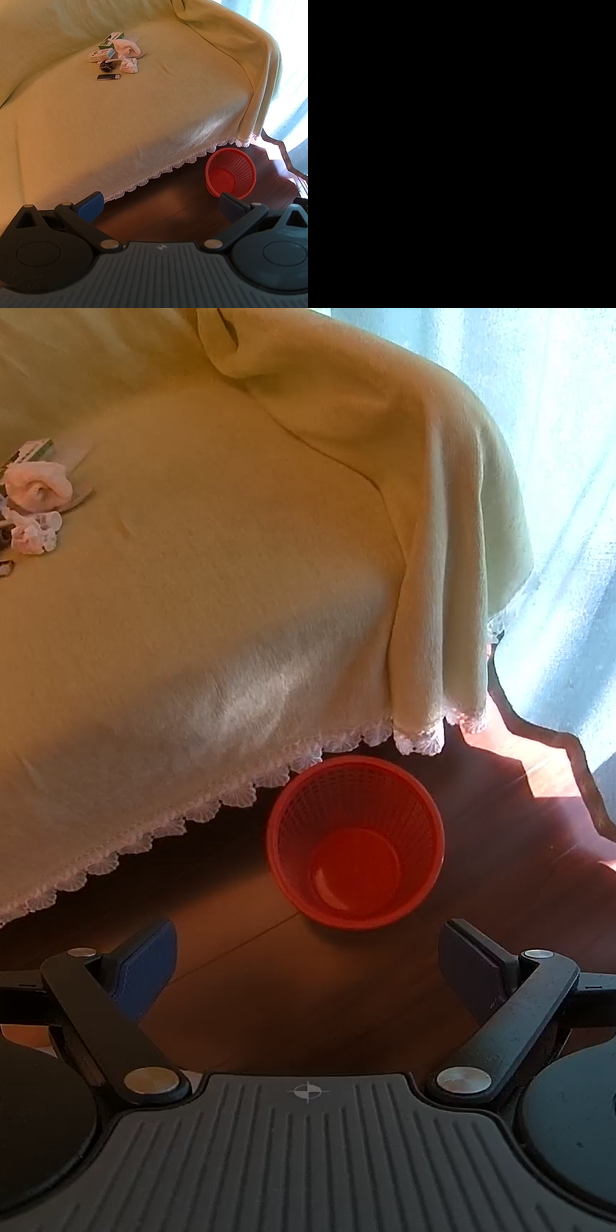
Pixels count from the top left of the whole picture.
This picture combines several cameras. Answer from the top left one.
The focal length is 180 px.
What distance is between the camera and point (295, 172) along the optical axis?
674 mm

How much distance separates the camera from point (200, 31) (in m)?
0.616

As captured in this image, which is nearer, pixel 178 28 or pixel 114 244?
pixel 114 244

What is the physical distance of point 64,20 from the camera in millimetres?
473

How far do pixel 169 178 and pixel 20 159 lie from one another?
0.596 meters

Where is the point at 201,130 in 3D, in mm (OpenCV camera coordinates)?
(144, -71, 534)

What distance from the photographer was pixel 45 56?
56.4cm

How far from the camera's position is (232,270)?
0.153 ft

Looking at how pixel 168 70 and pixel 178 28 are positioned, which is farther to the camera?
pixel 178 28

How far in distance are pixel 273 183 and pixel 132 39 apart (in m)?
0.934

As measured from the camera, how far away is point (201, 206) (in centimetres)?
71.3

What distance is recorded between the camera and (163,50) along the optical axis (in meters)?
0.584

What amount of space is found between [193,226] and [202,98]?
50.4cm

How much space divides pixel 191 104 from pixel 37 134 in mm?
499

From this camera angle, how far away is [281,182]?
2.427ft

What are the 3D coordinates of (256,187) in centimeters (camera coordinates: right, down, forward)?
(48.8, 16.4, 75.1)
